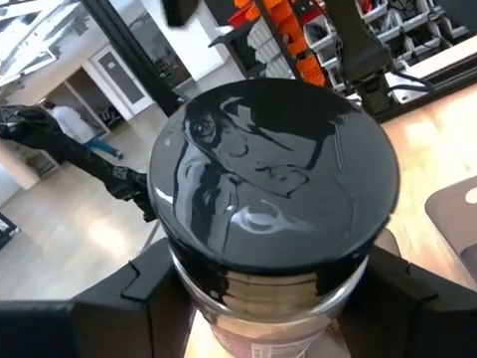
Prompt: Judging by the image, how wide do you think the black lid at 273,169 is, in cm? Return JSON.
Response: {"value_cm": 4.3}

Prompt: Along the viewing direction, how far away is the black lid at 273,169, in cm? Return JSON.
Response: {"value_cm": 5.5}

